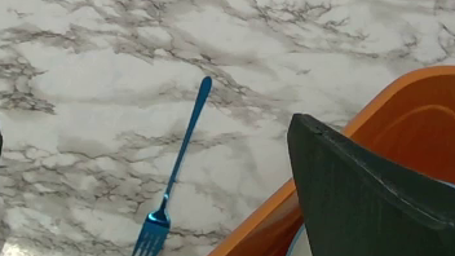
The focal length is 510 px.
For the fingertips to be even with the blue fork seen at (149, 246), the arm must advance 0.086 m.
